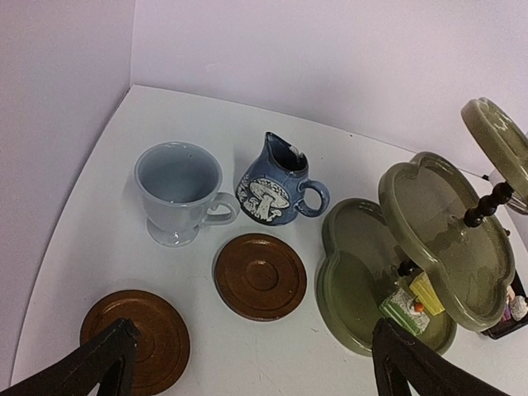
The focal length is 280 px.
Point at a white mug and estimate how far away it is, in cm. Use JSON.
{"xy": [177, 191], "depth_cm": 32.3}
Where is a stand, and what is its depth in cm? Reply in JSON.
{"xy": [363, 272], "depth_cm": 36.2}
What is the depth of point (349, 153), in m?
0.55
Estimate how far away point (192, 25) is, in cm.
44.5
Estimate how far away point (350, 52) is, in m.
0.48
